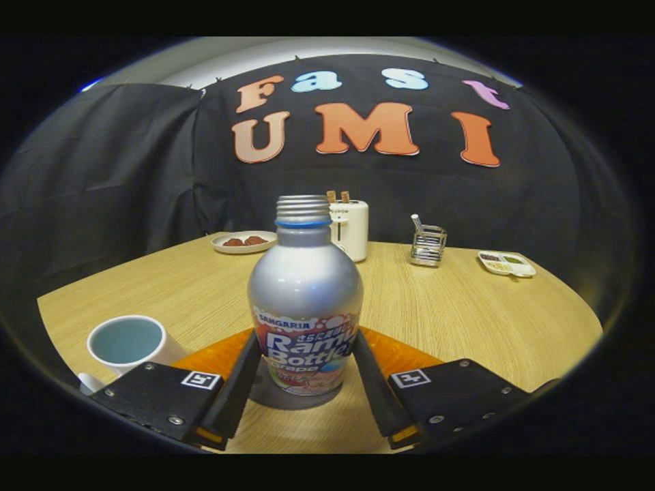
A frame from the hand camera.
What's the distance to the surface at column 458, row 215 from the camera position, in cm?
Close to 67.3 cm.
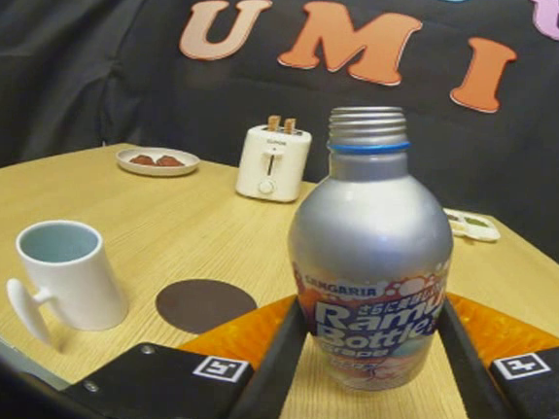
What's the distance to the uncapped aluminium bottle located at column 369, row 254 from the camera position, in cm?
Close to 10.0 cm.
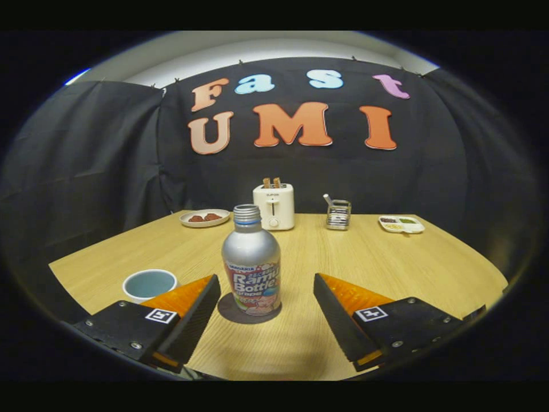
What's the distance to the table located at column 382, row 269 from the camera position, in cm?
Close to 33.7 cm.
